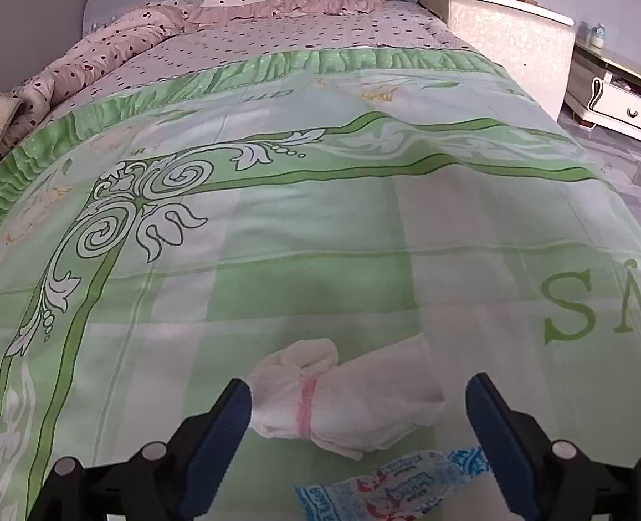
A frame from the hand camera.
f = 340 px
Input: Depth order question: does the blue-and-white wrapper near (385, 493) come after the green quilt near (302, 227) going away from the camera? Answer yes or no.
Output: no
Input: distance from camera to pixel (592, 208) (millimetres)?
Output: Estimated at 212 millimetres.
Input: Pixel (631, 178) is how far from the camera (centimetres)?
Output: 106.3 centimetres, roughly.
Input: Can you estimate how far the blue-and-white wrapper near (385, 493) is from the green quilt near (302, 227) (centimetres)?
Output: The distance is about 17.2 centimetres.
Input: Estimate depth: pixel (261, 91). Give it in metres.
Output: I'd estimate 0.444 metres.
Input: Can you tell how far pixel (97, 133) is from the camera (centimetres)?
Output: That's 46.7 centimetres.
